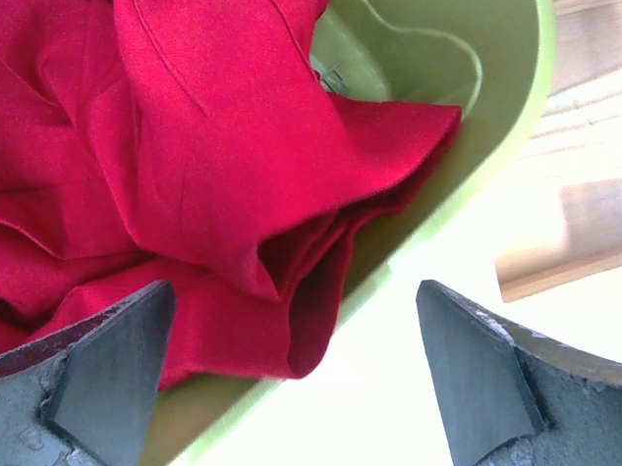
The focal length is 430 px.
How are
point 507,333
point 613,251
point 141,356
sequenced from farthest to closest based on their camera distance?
1. point 613,251
2. point 141,356
3. point 507,333

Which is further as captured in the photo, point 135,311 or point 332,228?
point 332,228

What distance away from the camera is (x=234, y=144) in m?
0.11

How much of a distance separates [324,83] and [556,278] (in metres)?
0.25

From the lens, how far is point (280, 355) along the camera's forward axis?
0.456 feet

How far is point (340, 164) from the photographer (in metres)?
0.12

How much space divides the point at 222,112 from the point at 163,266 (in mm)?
118

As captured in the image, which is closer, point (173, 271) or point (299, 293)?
point (299, 293)

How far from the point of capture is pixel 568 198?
1.168ft

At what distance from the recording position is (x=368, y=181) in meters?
0.13

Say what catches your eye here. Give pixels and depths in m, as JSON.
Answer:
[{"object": "bin", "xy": [477, 175], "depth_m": 0.174}, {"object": "skirt", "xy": [172, 175], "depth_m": 0.132}]

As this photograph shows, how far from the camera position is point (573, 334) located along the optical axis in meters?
0.37

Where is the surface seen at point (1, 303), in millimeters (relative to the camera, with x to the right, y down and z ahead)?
(-164, 38, 219)

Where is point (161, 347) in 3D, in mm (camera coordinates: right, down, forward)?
(-47, 37, 133)

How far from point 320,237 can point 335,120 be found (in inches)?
2.13

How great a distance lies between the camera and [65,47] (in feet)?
0.76

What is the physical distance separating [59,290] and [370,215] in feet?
0.55

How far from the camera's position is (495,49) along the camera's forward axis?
0.20 m
